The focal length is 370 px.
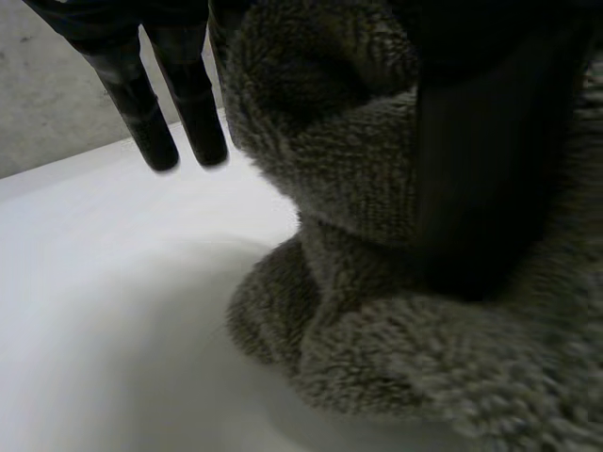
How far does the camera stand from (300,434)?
0.688 feet

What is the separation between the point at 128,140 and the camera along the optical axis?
24.51 inches

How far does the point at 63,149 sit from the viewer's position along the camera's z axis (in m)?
0.574

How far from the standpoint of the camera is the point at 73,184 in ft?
1.573

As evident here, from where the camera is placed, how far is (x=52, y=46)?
538mm

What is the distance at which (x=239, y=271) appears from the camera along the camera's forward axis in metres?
0.331

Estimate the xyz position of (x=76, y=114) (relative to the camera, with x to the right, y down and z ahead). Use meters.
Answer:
(-0.356, -0.181, 0.578)

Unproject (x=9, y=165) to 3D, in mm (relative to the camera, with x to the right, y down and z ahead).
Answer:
(-420, -92, 527)

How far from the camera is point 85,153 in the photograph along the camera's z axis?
1.876 ft

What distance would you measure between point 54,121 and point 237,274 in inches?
17.45

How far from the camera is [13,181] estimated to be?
1.621ft

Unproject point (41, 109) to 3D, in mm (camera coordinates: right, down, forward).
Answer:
(-386, -177, 543)

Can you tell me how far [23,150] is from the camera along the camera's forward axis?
1.754ft
